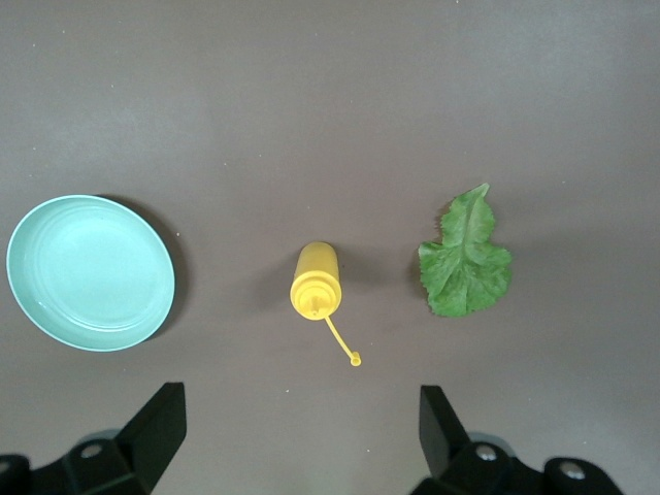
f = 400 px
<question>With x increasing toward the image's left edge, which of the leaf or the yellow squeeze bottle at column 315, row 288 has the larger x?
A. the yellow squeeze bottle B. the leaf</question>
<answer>A</answer>
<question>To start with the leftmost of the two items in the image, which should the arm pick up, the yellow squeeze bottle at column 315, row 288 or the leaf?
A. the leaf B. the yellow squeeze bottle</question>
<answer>B</answer>
